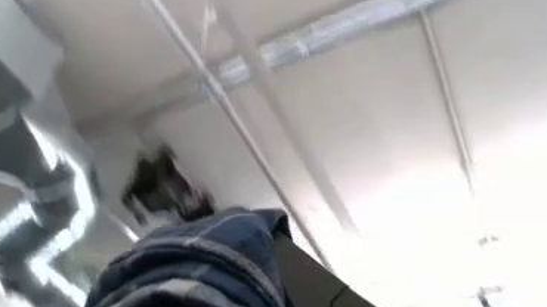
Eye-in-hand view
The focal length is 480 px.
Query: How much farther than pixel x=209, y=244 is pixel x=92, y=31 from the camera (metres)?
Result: 1.57
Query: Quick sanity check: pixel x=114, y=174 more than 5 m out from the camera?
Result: No.
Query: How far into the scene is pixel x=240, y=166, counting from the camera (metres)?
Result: 2.15
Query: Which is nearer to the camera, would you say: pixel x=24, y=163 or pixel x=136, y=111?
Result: pixel x=24, y=163
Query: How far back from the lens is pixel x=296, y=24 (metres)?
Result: 1.69
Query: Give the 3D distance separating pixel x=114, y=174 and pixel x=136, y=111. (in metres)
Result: 0.39
